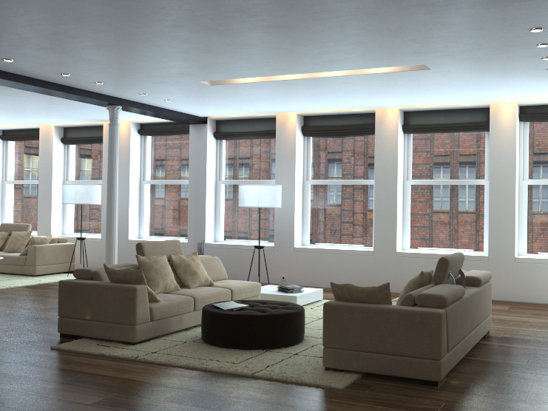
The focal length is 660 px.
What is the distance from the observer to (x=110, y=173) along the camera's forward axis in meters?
10.2

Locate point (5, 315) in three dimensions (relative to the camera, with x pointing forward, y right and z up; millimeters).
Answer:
(8182, -3274, -1340)

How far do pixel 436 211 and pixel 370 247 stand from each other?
1.28 m

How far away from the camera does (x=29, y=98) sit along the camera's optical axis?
408 inches

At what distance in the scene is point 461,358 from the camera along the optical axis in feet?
18.9

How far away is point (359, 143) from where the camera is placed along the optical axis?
1128 cm

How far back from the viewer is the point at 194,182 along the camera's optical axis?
487 inches

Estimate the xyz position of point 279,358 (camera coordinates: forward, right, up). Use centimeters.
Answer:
(594, 6, -138)

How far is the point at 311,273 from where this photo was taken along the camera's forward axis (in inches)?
443

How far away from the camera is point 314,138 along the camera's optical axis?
11.7 meters

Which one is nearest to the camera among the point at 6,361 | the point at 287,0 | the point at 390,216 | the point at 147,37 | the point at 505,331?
the point at 287,0

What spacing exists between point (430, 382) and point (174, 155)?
8874 millimetres

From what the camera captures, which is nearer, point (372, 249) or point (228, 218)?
point (372, 249)

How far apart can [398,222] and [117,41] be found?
573cm

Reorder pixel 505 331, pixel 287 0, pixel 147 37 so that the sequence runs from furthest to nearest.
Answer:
1. pixel 505 331
2. pixel 147 37
3. pixel 287 0

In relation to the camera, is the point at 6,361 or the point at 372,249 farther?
the point at 372,249

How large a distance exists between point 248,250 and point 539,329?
560cm

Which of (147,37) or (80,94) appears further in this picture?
(80,94)

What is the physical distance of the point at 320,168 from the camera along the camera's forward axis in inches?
457

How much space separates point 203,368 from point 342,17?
3186 mm

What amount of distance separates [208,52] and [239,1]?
1.83 meters

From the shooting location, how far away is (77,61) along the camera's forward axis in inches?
297

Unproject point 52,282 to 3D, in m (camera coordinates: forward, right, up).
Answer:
(11.49, -3.80, -1.33)
